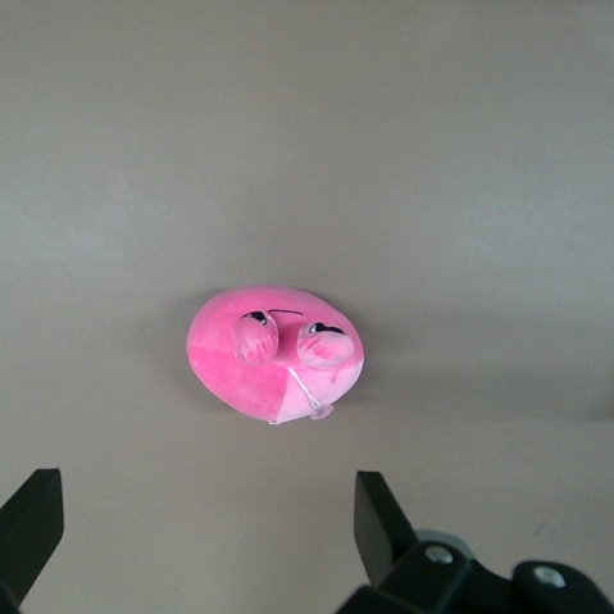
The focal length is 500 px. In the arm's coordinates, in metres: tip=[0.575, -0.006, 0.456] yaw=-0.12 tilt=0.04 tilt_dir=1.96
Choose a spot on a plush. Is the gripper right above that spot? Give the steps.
Plush: at (274, 351)
Where the gripper would land: (237, 360)
Error right in the image ≈ 0.036 m
Error up in the image ≈ 0.014 m
Image right, in the arm's axes = (cos(yaw), sin(yaw)) = (cos(-0.12), sin(-0.12)) = (0.993, -0.120)
Image up, in the arm's axes = (-sin(yaw), cos(yaw)) = (0.120, 0.993)
Move = error right * image right + error up * image up = 0.036 * (0.993, -0.120) + 0.014 * (0.120, 0.993) = (0.037, 0.010) m
New position = tip + move = (0.575, -0.006) + (0.037, 0.010) = (0.612, 0.004) m
Length of the move = sqrt(0.037^2 + 0.010^2) = 0.038 m
Lined up (within 0.02 m)? 0.038 >= 0.02, so no
